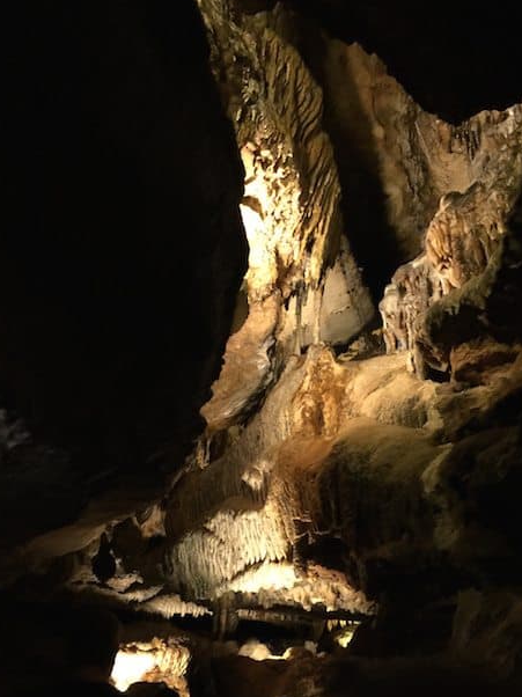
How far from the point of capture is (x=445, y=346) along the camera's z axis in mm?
7333

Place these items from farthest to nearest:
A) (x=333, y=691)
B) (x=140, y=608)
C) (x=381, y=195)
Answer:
1. (x=381, y=195)
2. (x=140, y=608)
3. (x=333, y=691)

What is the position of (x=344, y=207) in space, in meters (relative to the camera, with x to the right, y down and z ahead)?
(1.55, -2.60, 13.36)

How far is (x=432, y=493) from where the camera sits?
630 centimetres

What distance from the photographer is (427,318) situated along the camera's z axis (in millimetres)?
7352

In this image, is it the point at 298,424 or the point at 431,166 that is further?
the point at 431,166

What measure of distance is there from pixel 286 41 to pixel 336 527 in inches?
266

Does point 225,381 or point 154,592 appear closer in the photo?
point 154,592

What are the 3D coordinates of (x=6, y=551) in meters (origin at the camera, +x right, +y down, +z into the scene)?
(-1.35, 1.08, 3.78)

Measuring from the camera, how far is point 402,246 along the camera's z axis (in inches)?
528

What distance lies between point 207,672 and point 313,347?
4.96 metres

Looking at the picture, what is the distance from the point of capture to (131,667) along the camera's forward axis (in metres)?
7.74

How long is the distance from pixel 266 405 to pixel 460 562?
5.26 meters

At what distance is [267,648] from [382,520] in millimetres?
2270

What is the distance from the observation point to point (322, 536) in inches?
321

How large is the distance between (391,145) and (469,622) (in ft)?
31.2

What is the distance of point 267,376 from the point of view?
38.2 ft

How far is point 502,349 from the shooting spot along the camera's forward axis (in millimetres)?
6920

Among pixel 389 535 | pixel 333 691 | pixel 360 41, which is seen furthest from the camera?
pixel 389 535

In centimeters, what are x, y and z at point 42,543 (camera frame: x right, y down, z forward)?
(-127, 114, 416)

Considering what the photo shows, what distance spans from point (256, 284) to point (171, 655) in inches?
233

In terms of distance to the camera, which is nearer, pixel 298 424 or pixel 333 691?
pixel 333 691

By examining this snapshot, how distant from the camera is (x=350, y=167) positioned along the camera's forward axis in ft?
43.3
